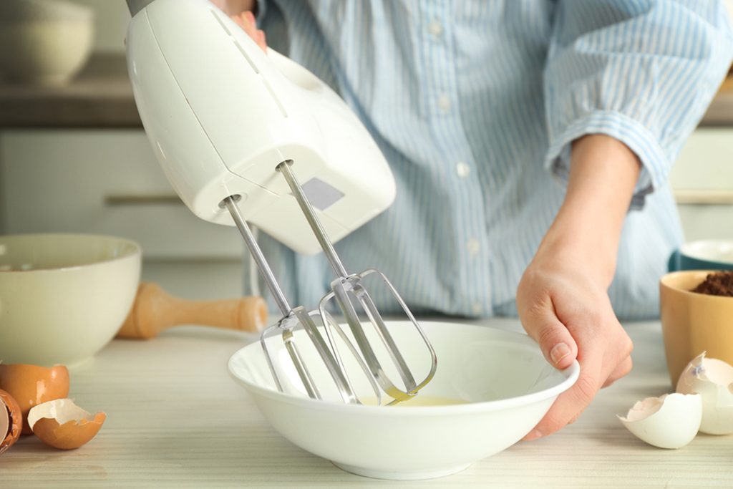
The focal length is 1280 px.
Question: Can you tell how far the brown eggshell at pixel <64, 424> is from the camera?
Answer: Looks like 75.9 cm.

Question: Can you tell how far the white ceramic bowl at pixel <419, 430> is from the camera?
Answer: Looks like 68.3 cm.

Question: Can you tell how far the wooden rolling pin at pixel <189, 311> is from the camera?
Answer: Looks like 99.7 cm.

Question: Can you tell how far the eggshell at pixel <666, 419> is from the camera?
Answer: Looks like 75.5 cm.

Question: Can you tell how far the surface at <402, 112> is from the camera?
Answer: Looks like 109.5 cm.

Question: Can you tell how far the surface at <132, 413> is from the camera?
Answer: Looks like 83.6 cm.

